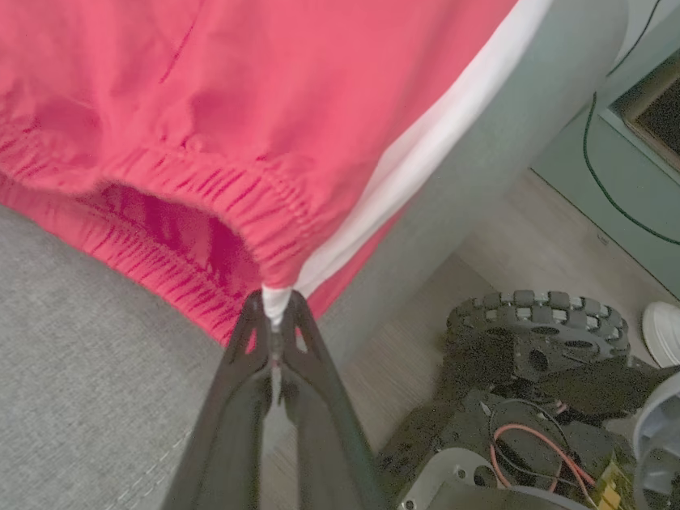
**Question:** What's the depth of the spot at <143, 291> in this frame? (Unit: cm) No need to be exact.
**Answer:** The camera is 16 cm from the spot at <143, 291>.

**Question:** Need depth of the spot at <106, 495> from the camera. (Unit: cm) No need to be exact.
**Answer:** Estimated at 13 cm.

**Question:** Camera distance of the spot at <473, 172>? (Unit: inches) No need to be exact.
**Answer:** Close to 11 in.

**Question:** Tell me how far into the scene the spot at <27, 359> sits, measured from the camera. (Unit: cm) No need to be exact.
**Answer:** The camera is 13 cm from the spot at <27, 359>.

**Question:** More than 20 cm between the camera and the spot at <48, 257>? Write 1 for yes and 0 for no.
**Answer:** 0

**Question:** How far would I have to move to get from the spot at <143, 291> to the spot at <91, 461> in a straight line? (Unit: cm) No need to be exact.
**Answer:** I get 7 cm.

